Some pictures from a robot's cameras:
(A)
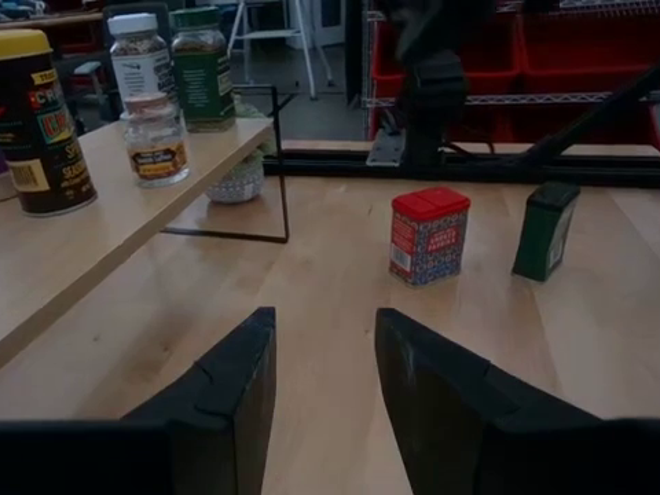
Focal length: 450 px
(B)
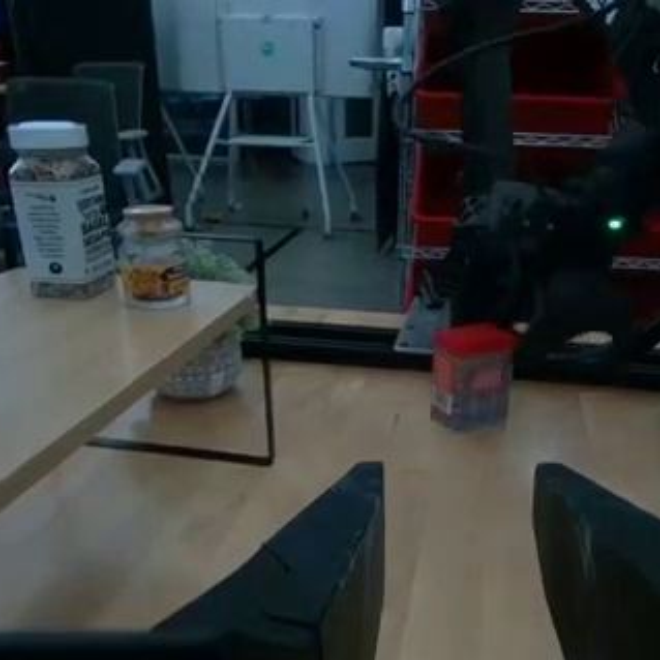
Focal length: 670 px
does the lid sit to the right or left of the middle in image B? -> left
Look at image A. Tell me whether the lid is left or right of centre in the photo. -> left
